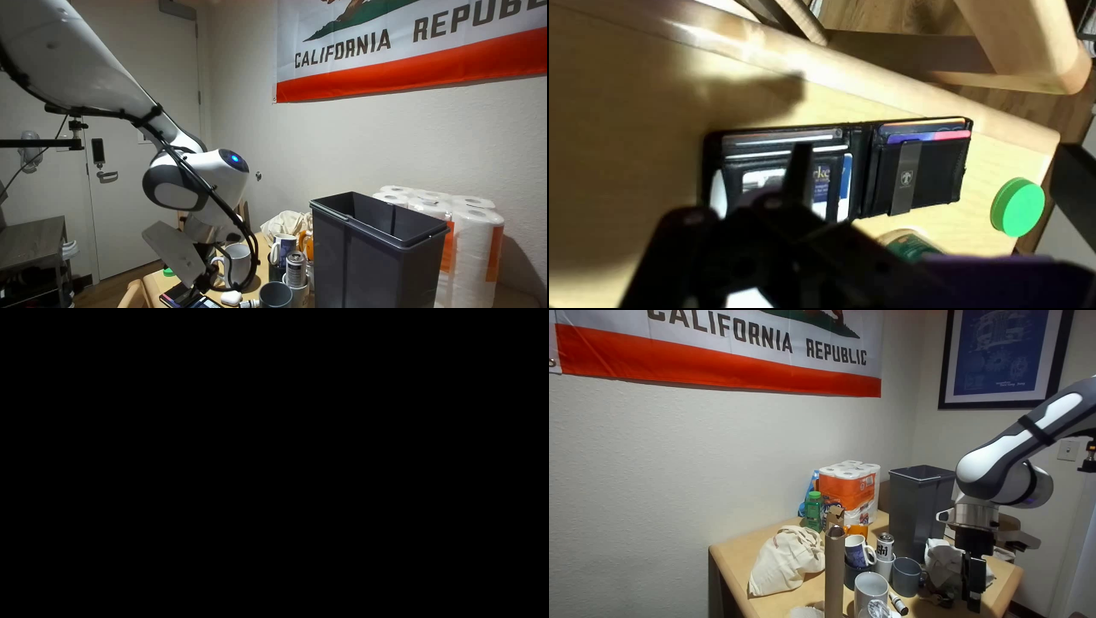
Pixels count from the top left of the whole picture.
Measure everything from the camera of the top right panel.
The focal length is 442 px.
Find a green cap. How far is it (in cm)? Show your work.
Pixel: (1017, 207)
Edges: (1006, 234), (1029, 179)
Apparent size = sqrt((1029 - 1006)^2 + (234 - 179)^2) = 60 px
Real size: about 6.2 cm
Distance from the camera = focal length * real size / apparent size = 442 * 6.2 / 60 = 45.7 cm
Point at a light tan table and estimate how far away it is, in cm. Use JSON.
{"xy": [1002, 147], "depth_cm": 43.4}
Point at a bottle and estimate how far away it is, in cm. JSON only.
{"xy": [912, 248], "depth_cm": 38.1}
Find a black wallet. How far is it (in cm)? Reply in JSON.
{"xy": [936, 173], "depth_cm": 38.8}
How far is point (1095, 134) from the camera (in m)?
1.966
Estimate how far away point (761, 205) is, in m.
0.113
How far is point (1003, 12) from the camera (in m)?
0.276
